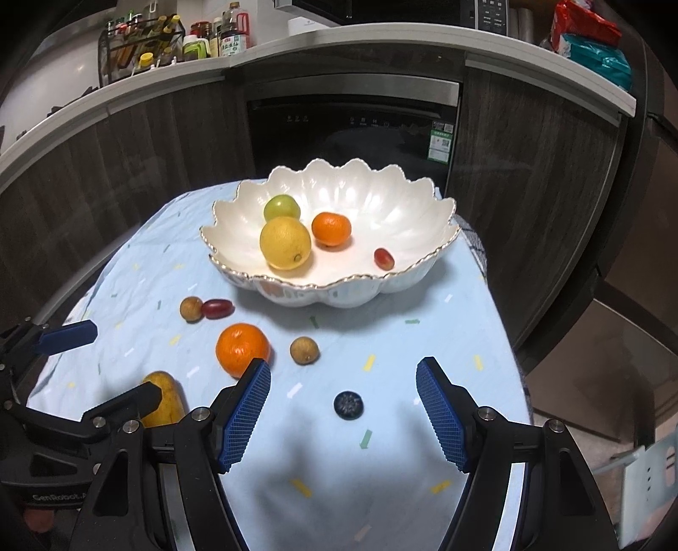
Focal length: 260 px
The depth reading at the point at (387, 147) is 497 mm.
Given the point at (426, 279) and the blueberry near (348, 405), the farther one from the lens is the point at (426, 279).
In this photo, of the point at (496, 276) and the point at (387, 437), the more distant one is the point at (496, 276).
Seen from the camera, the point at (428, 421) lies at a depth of 168 mm.
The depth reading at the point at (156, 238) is 351 mm.
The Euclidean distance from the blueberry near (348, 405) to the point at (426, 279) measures 163 mm.
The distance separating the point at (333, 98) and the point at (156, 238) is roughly 468 mm.
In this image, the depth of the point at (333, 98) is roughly 473 mm.
